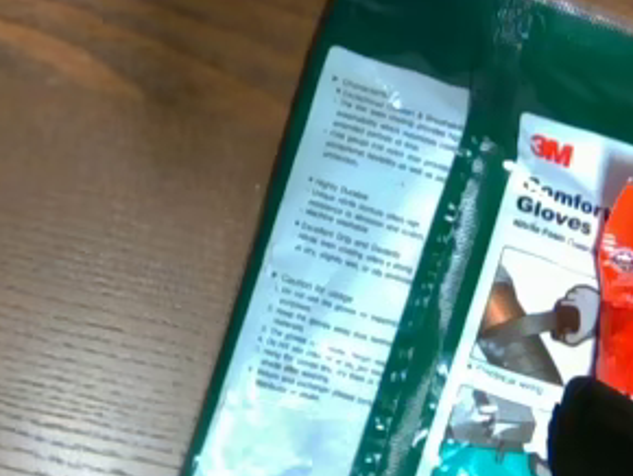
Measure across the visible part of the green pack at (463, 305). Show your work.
Actual span ~ 11.6 cm
Endpoints: (256, 237), (590, 347)
Span in the image = sqrt((590 - 256)**2 + (347 - 237)**2) = 352 px
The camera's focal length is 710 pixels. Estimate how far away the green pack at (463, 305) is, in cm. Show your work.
Distance = focal length * actual span / span in the image = 710 * 11.6 / 352 = 23.4 cm
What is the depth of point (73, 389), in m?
0.24
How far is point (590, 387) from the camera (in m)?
0.09
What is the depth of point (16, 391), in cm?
24.1
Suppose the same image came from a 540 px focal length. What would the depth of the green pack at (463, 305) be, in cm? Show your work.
Distance = focal length * actual span / span in the image = 540 * 11.6 / 352 = 17.8 cm
